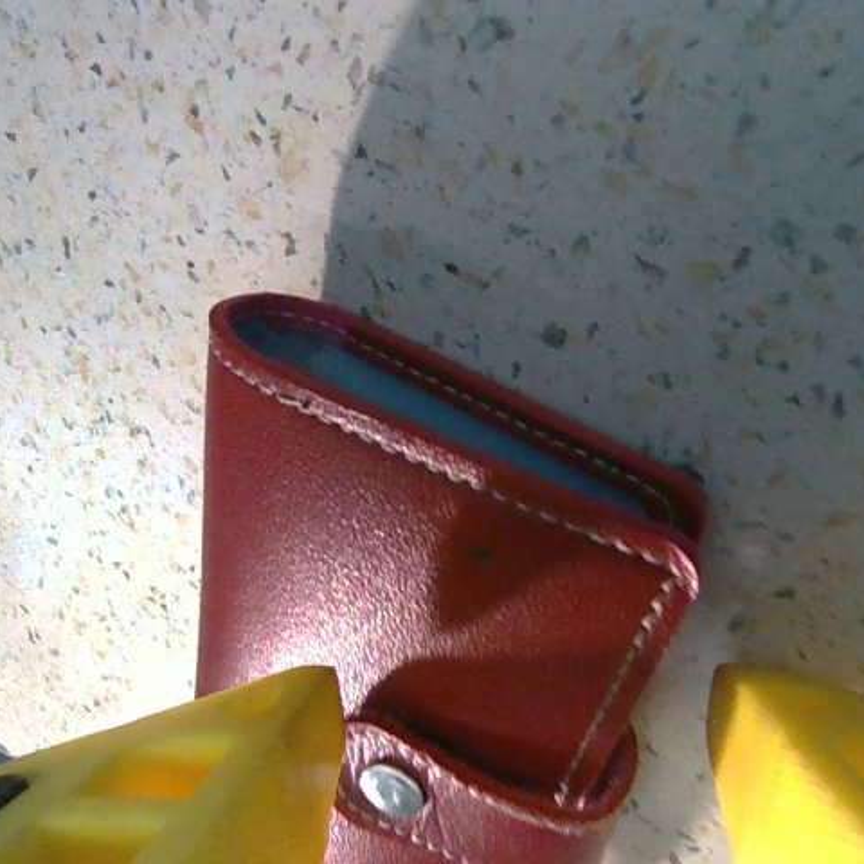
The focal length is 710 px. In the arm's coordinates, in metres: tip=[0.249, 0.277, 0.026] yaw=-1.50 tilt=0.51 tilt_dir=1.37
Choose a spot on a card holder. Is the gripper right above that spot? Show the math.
Card holder: at (422, 531)
Going straight down, the gripper lands at: (524, 701)
Gap right in the picture ~ -0.012 m
Gap up in the picture ~ 0.024 m
Picture right, in the arm's axes = (cos(yaw), sin(yaw)) = (cos(-1.50), sin(-1.50)) = (0.071, -0.997)
Picture up, in the arm's axes = (-sin(yaw), cos(yaw)) = (0.997, 0.071)
Move = gap right * picture right + gap up * picture up = -0.012 * (0.071, -0.997) + 0.024 * (0.997, 0.071) = (0.023, 0.014) m
Target = tip + move = (0.249, 0.277) + (0.023, 0.014) = (0.272, 0.291) m
Length of the move = sqrt(0.023**2 + 0.014**2) = 0.027 m
Lined up (within 0.02 m)? 0.027 >= 0.02, so no
